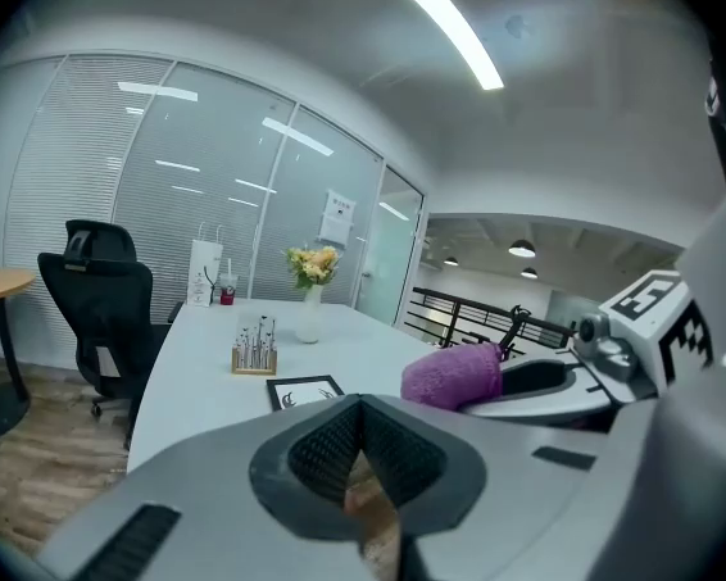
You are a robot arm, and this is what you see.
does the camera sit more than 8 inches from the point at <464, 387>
No
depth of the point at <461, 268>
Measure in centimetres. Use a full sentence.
Along the camera's viewing axis, the point at <461, 268> is 579.1 centimetres out.
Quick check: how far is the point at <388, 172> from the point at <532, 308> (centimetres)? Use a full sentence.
From the point at <388, 172> to the point at <532, 308> it is 508.1 centimetres.
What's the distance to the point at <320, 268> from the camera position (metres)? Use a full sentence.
From where the picture was taken, the point at <320, 268> is about 0.590 metres away.
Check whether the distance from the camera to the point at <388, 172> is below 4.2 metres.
Yes
